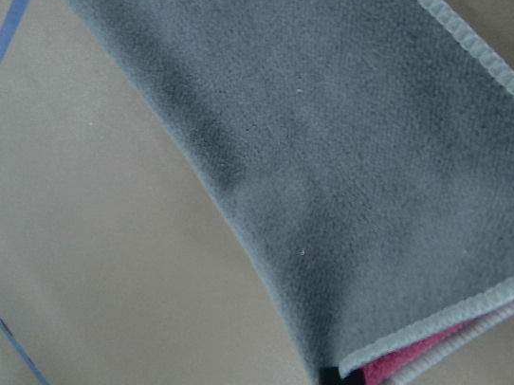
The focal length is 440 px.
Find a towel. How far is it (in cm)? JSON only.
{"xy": [393, 180], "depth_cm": 16.8}
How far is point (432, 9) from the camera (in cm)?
15.3
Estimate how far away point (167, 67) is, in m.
0.205
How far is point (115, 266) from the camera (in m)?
0.281
